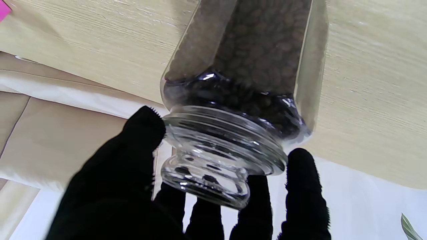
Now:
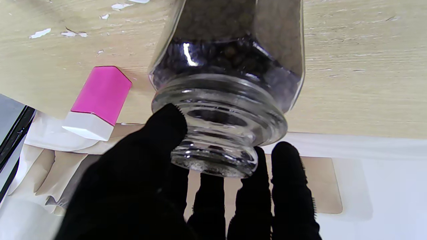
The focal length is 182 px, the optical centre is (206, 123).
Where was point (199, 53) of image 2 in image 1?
moved
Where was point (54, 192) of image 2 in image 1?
out of view
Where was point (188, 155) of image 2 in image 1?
moved
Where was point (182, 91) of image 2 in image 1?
moved
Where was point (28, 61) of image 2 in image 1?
out of view
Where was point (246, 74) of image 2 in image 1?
moved
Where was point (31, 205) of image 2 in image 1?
out of view
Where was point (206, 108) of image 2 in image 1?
moved
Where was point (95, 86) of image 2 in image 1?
out of view
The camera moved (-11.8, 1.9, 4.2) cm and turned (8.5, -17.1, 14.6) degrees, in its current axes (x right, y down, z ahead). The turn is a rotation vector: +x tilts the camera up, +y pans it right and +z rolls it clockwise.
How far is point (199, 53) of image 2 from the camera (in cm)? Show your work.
Same point in image 1: it moved, so can't triangulate
Depth ≈ 10.3 cm
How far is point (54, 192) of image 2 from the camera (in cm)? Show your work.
Same point in image 1: out of view, so can't triangulate
Depth ≈ 66.4 cm
